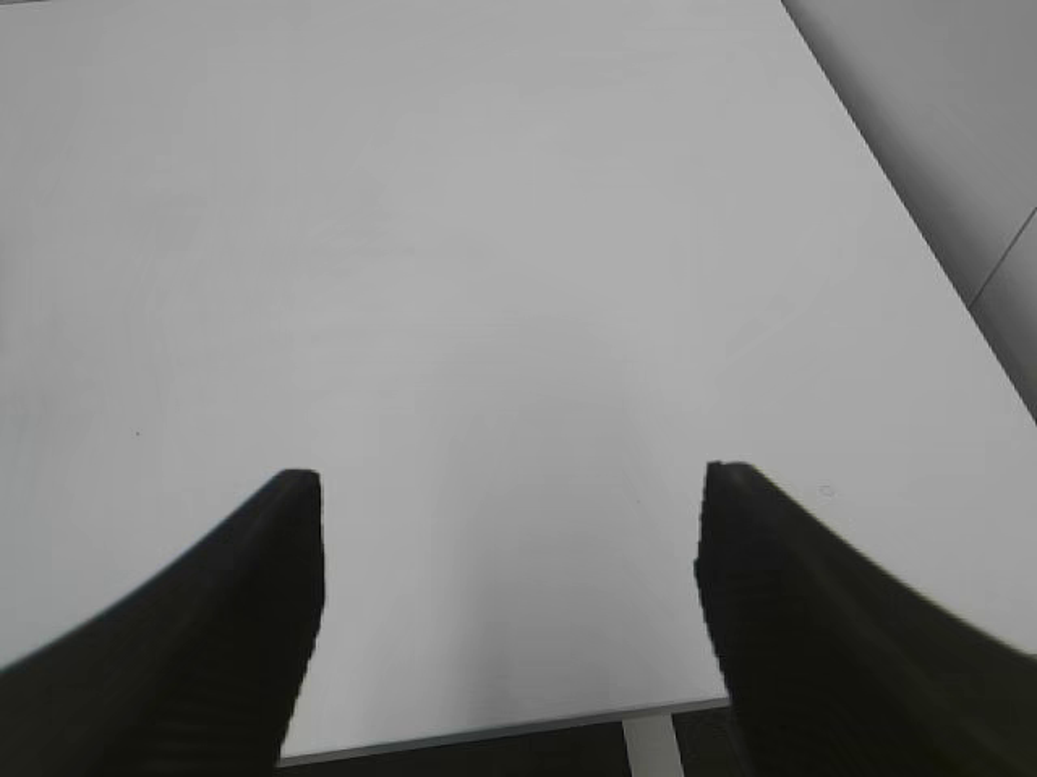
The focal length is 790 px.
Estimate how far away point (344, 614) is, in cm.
34.3
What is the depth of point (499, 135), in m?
0.53
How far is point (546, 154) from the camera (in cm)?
52.2
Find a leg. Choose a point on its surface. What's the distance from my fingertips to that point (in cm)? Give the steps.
Where the fingertips would meet: at (514, 525), depth ≈ 12.1 cm
Leg: at (652, 748), depth ≈ 33.7 cm
Forward = object depth − fingertip depth = 33.7 − 12.1 = 21.6 cm
Right of the fingertips ≈ 5.6 cm
Down from the fingertips ≈ 13.9 cm
Total distance = √(forward² + right² + down²) = √(21.6² + 5.6² + 13.9²) = 26.3 cm
